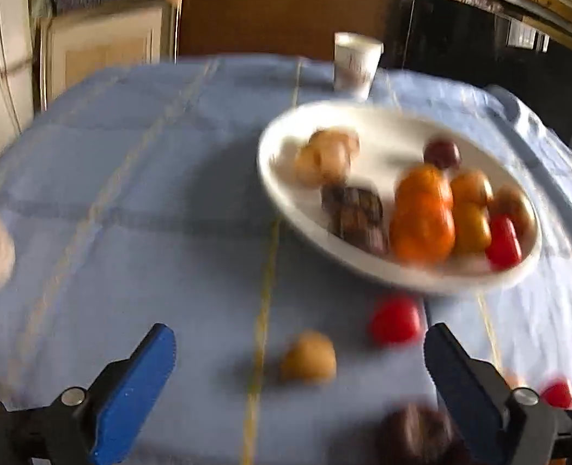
Give the 3D distance separating the surface at (263, 295) and the surface at (313, 179).
A. 5.2 cm
B. 10.1 cm
-> B. 10.1 cm
Need depth of the surface at (313, 179) from the camera.
A. 12.5 cm
B. 6.0 cm
C. 26.0 cm
D. 2.9 cm
-> C. 26.0 cm
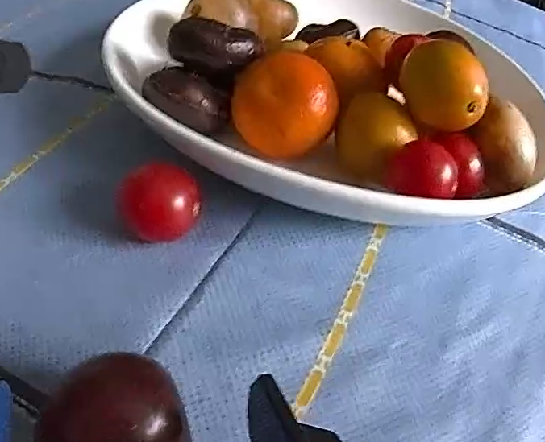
Give the 3D distance separating the surface at (337, 378) and the surface at (368, 348). I need it in cm.
-> 1.7 cm
Need depth of the surface at (52, 313) from the camera.
A. 15.9 cm
B. 32.1 cm
-> A. 15.9 cm
